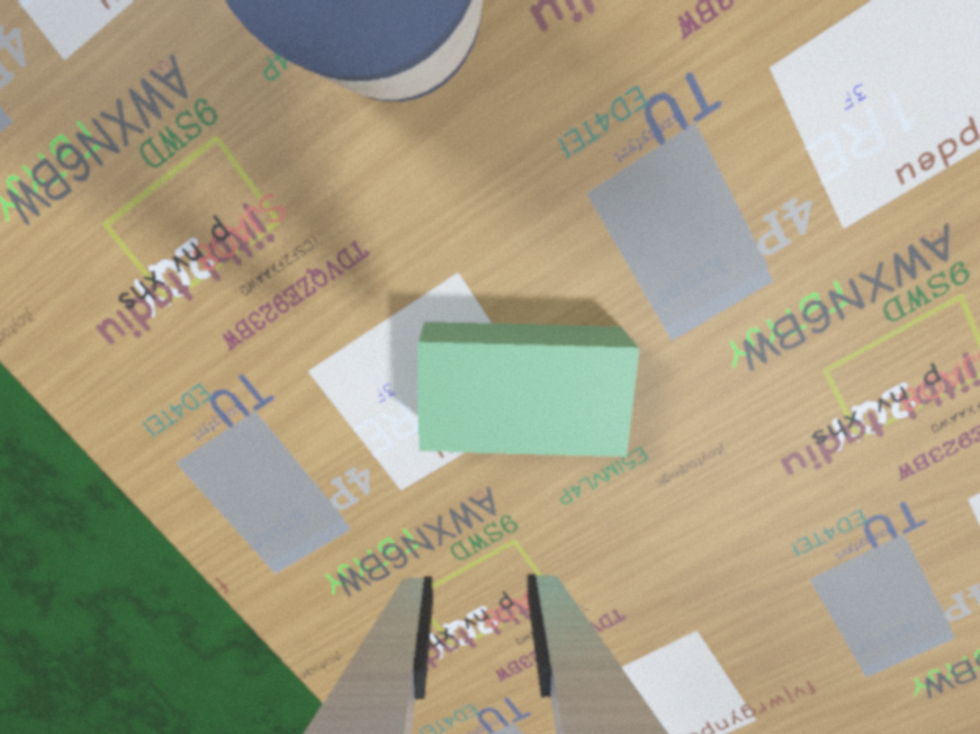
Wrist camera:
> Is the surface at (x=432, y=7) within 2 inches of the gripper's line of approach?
no
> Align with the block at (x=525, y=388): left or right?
right
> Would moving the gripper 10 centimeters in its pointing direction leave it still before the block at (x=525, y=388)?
no
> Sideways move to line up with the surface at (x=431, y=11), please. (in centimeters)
1 centimeter to the left
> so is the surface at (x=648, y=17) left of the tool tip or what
no
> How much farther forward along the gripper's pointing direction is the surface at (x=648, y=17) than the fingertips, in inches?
4 inches
